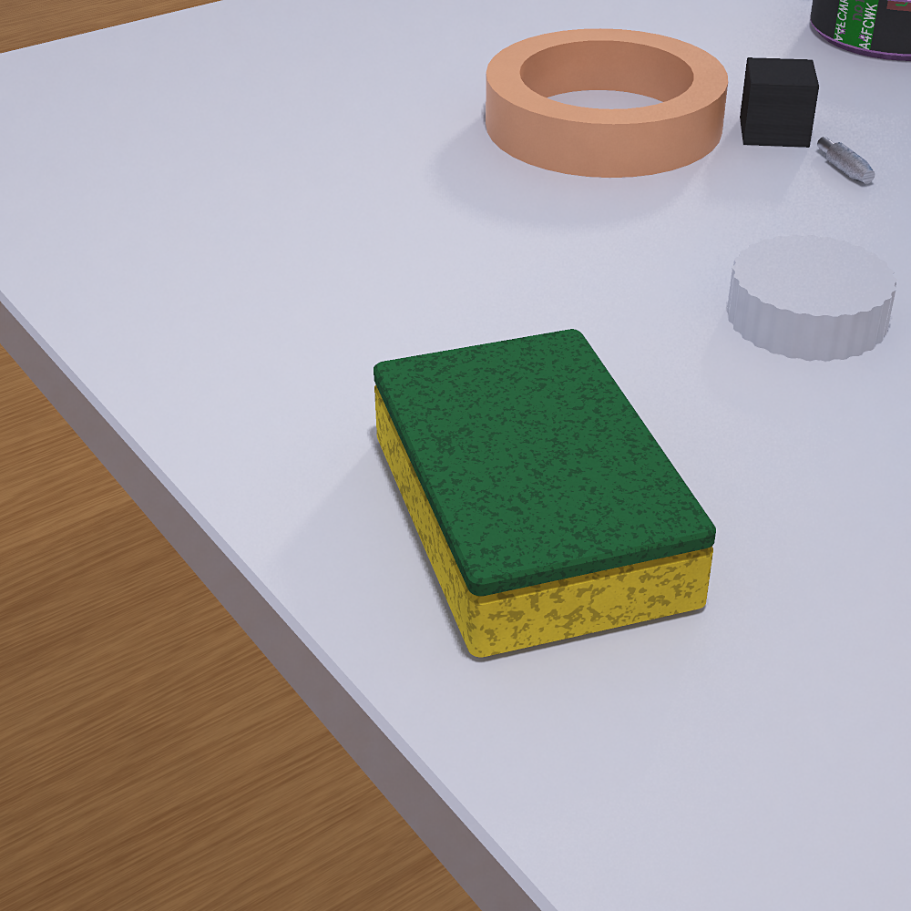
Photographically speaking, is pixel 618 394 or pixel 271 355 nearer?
pixel 618 394

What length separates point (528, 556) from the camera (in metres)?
0.360

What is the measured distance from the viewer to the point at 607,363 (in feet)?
1.576

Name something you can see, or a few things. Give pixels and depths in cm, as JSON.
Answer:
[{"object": "cap", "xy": [811, 297], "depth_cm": 47.9}, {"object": "cube", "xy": [779, 102], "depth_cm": 60.1}]

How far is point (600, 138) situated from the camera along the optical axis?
580 mm

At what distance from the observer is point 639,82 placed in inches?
25.78

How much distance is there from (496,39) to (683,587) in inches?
16.51

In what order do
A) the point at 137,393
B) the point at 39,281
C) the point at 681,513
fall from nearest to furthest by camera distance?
the point at 681,513, the point at 137,393, the point at 39,281

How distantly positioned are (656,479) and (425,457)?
0.209ft

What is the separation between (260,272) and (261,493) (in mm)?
132

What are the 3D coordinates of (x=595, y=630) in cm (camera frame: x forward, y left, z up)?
(37.5, -3.7, -4.7)

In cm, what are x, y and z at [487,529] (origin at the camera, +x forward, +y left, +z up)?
(36.8, -0.8, -1.9)

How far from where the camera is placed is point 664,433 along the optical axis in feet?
1.473

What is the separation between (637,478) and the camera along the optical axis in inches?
15.13

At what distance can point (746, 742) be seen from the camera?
1.141ft

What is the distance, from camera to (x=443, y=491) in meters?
0.381

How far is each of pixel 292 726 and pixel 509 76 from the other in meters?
0.856

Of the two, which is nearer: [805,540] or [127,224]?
[805,540]
